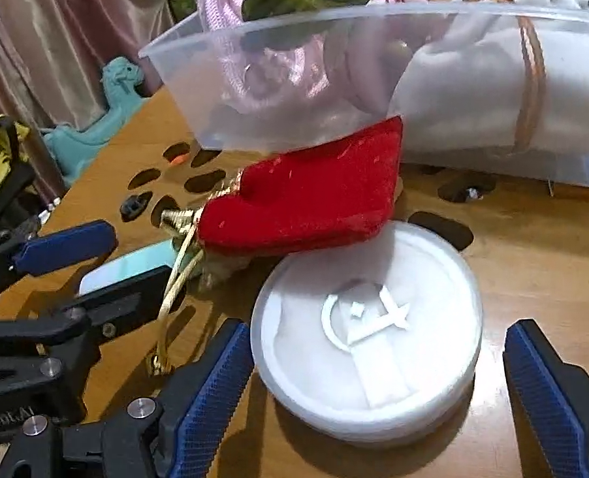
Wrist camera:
- If I'm looking through this camera, how far away is the spot at x=254, y=102? [cm]
- Estimated at 18.7 centimetres.
- Who's closer to the camera, the spot at x=215, y=350 or the spot at x=481, y=76?
- The spot at x=215, y=350, I think.
- From the camera, how far is the spot at x=183, y=345? [cm]
- About 15.4 centimetres.
- Is the spot at x=449, y=459 at less than 5 centimetres from the camera? (yes/no)
- no
